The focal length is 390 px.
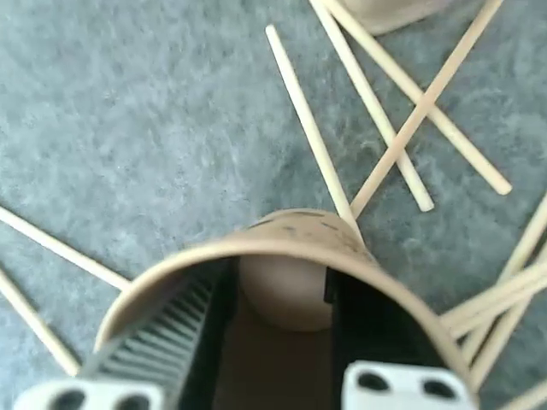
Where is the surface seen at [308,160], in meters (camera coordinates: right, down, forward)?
(0.018, -0.019, 0.170)

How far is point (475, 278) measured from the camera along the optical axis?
16.7 centimetres

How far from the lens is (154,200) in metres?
0.177

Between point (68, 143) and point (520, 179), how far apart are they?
0.645ft

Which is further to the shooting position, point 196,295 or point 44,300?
point 44,300

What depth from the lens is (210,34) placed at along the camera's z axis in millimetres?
169

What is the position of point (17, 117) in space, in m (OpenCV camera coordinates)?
(-0.114, -0.039, 0.180)

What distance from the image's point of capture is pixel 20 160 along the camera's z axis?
18.1 centimetres

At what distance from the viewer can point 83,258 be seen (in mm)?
181

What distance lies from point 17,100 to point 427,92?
0.182 m

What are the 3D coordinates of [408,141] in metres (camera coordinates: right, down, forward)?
(0.060, -0.026, 0.164)

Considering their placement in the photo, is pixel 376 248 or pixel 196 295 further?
pixel 376 248

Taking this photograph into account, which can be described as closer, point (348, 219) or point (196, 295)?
point (196, 295)

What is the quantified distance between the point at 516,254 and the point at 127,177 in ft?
0.563

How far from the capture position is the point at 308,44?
166 mm

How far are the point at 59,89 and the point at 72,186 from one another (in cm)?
4.4

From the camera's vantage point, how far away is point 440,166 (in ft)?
0.539

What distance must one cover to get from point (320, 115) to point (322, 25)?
3.7cm

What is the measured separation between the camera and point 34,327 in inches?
7.33

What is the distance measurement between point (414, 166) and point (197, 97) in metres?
0.098

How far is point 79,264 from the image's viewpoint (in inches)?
7.14
